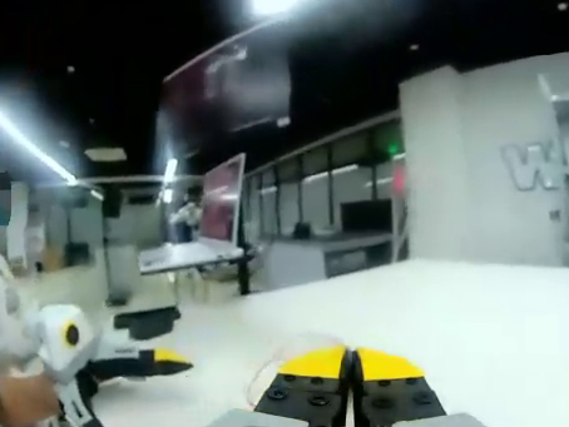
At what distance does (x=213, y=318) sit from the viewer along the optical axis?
548 millimetres

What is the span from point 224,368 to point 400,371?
0.333 meters

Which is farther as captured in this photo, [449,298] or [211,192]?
[211,192]

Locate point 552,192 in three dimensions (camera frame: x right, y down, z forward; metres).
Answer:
(2.382, -0.242, 1.484)

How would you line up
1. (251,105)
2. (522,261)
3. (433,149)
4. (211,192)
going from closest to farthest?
(251,105)
(211,192)
(522,261)
(433,149)

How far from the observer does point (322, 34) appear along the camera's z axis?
94.87 inches

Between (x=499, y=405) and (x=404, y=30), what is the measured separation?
3191 mm

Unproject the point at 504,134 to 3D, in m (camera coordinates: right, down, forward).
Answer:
(2.199, -0.876, 1.953)

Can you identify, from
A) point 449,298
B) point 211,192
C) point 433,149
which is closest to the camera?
point 449,298

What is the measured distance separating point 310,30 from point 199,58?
2.200 meters

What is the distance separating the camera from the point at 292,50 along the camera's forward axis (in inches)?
22.97

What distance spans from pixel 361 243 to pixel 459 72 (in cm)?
239.5

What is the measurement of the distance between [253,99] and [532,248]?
8.600ft

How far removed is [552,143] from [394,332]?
2.706 meters

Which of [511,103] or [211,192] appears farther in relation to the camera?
[511,103]

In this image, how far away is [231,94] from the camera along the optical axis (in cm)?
67.8

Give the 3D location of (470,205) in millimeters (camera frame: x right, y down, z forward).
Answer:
(1933, -100, 2296)

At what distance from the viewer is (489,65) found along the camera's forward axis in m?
2.013

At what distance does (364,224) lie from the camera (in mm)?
3142

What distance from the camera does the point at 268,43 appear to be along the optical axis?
0.614 meters

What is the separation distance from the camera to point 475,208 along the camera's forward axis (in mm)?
2242

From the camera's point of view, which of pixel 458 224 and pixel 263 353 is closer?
pixel 263 353

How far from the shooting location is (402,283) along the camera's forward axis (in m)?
0.734
